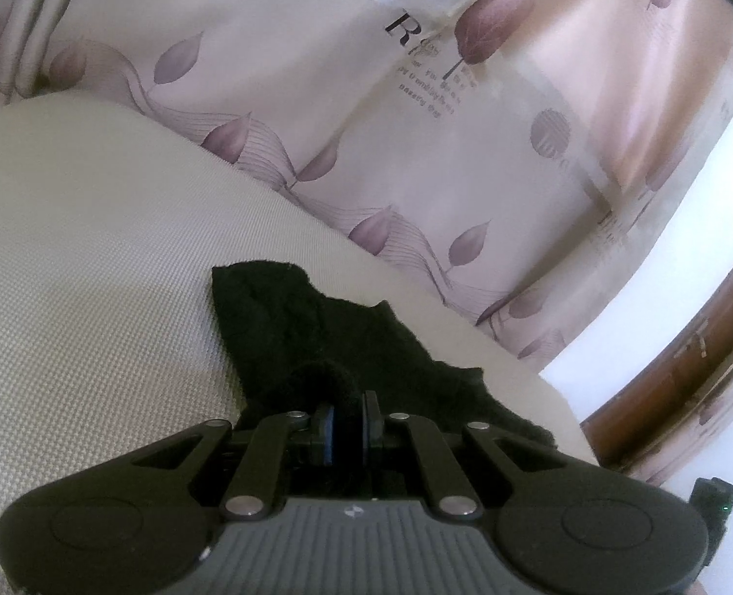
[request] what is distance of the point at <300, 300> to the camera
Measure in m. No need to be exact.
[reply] Its depth is about 0.32 m.
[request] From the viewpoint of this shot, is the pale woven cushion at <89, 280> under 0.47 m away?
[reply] Yes.
